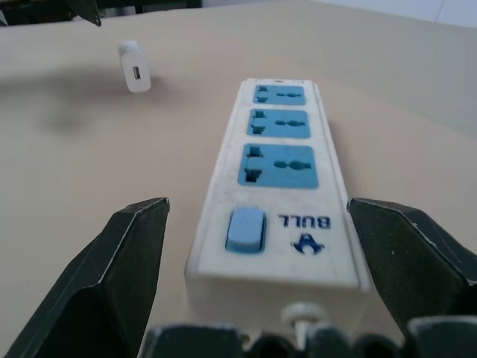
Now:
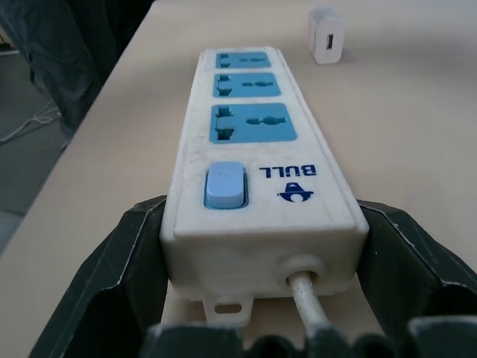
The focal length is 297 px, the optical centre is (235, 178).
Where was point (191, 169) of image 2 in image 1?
moved
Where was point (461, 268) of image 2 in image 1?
on the gripper
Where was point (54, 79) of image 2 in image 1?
out of view
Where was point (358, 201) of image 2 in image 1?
on the gripper
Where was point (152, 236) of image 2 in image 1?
on the gripper
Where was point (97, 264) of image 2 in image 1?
on the gripper
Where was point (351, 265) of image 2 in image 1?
on the gripper
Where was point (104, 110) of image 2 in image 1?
out of view
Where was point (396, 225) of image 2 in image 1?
on the gripper
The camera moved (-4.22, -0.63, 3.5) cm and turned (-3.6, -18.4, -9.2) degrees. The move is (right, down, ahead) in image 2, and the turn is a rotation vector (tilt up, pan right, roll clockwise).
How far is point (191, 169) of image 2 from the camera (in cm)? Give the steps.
Same point in image 1: it moved, so can't triangulate
Estimated depth ≈ 9.4 cm
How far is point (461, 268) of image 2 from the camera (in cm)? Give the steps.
Same point in image 1: it moves with the camera, so can't triangulate
Estimated depth ≈ 6.0 cm
